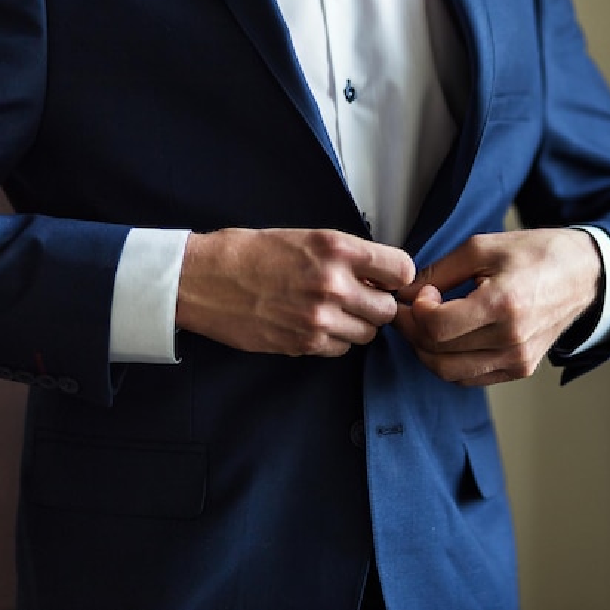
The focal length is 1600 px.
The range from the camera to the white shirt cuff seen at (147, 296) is 96 centimetres.
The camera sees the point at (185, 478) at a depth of 102 centimetres.
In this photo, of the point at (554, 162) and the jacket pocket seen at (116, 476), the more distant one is the point at (554, 162).
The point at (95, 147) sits 101 centimetres from the camera.
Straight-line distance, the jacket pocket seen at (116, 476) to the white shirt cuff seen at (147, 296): 14 centimetres.
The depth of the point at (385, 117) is 109 centimetres.
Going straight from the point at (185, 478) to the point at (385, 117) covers 28 centimetres.
